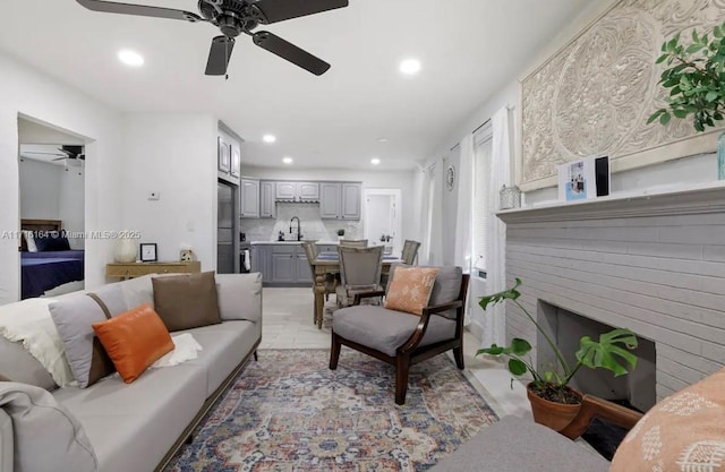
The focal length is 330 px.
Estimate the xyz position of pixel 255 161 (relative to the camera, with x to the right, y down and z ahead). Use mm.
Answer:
(-2127, -1485, 6535)

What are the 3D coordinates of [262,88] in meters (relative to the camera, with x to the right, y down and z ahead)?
(-0.98, -1.44, 3.22)

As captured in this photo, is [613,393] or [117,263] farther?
[117,263]

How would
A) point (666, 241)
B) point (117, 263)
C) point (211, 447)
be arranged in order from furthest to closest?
point (117, 263)
point (211, 447)
point (666, 241)

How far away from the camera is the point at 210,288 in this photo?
251 cm

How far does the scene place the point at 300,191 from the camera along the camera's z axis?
7.07 m

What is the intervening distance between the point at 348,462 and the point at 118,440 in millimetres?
1025

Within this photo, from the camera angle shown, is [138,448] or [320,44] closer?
[138,448]

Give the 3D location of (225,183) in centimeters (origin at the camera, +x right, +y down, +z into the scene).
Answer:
(-202, -77, 487)

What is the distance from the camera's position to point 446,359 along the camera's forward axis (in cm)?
299

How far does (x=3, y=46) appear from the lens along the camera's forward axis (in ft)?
8.29

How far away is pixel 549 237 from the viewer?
88.7 inches

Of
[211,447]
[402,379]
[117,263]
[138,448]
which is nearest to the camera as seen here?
[138,448]

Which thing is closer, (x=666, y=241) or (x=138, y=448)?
(x=138, y=448)

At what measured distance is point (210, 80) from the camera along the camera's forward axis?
3.07 meters

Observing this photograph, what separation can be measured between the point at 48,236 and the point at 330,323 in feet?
16.6

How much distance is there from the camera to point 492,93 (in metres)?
3.29

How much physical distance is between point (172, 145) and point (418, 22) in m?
3.26

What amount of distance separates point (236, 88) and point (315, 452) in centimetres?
314

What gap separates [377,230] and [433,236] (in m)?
2.20

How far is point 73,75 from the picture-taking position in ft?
9.79

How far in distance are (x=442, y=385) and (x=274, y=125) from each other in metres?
3.63

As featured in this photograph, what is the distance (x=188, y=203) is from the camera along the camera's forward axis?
4.03 metres
